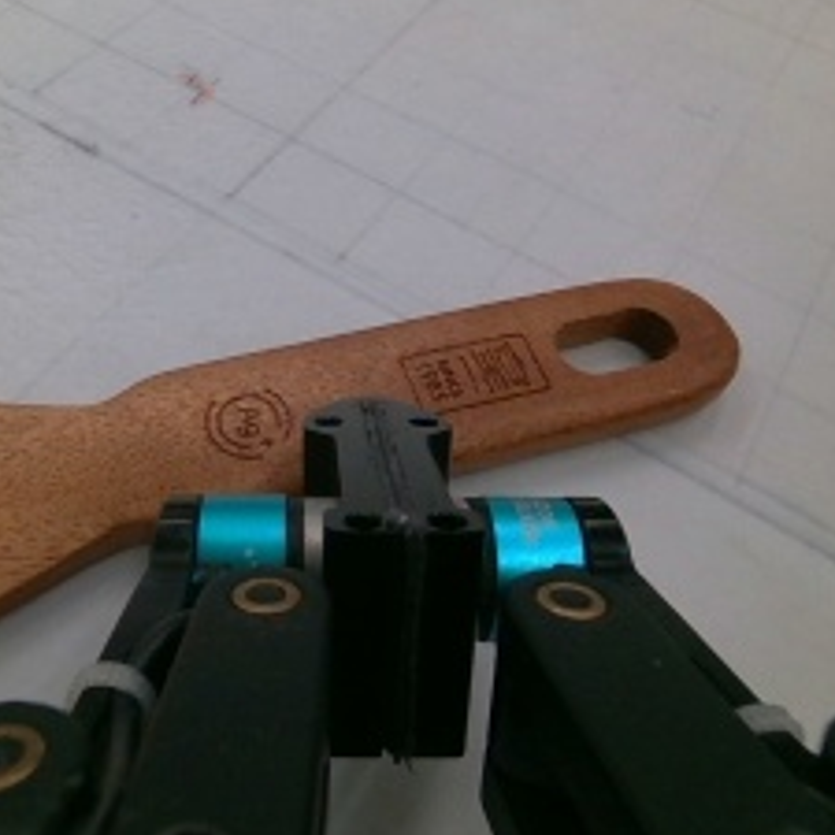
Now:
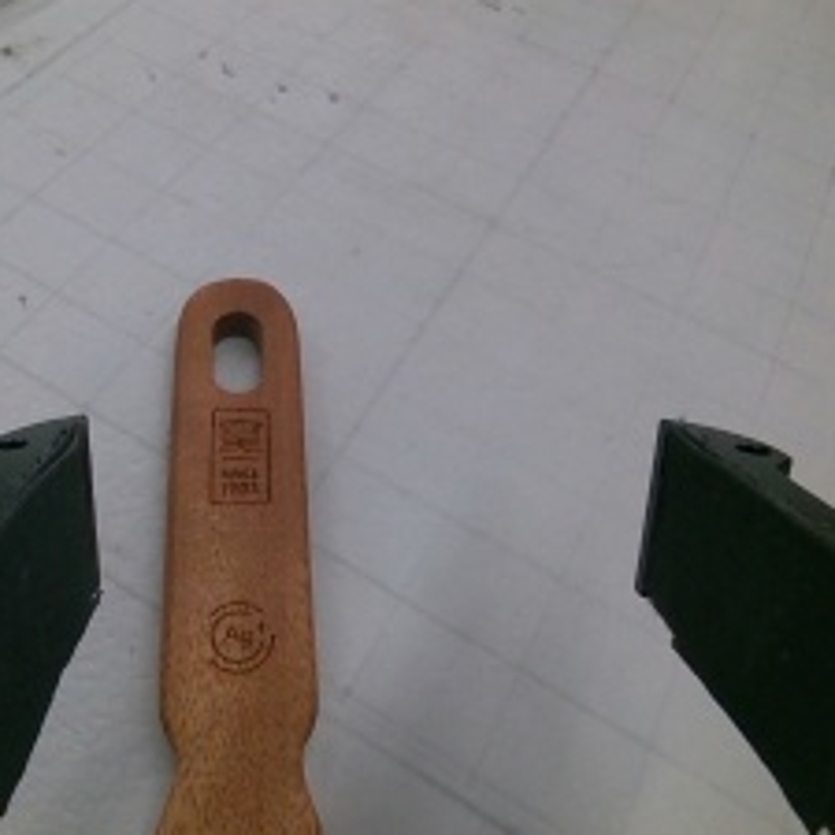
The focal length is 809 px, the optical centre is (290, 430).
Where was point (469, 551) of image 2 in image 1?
[469, 163]
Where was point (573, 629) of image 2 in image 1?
[569, 226]
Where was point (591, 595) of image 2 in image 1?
[590, 202]
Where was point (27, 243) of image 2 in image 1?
out of view
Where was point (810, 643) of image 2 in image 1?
on the gripper
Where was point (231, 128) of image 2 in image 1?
out of view
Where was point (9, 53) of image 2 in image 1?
out of view
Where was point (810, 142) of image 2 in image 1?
out of view
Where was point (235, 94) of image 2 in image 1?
out of view
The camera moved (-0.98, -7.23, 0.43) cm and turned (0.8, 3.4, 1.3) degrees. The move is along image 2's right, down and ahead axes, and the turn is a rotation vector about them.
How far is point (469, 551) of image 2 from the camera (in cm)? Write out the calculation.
Same point in image 1: (469, 163)
Lens distortion: small
Corrected for the turn = (469, 163) rotated by (-0.8, -3.4, -1.3) degrees = (413, 175)
Parallax in y = 175 - 551 = -376 px
Pixels from centre = 175 - 430 = -255 px
Depth = (focal length × move down - pixels from centre × move ahead) / parallax = (809 × (-7.23) - (-255) × 0.43) / (-376) = (-5849.07 - (-109.65)) / (-376) = -5739.42 / (-376) = 15.3 cm
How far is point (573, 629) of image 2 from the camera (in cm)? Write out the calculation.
Same point in image 1: (569, 226)
Lens distortion: small
Corrected for the turn = (569, 226) rotated by (-0.8, -3.4, -1.3) degrees = (511, 236)
Parallax in y = 236 - 629 = -393 px
Pixels from centre = 236 - 430 = -194 px
Depth = (focal length × move down - pixels from centre × move ahead) / parallax = (809 × (-7.23) - (-194) × 0.43) / (-393) = (-5849.07 - (-83.42)) / (-393) = -5765.65 / (-393) = 14.7 cm
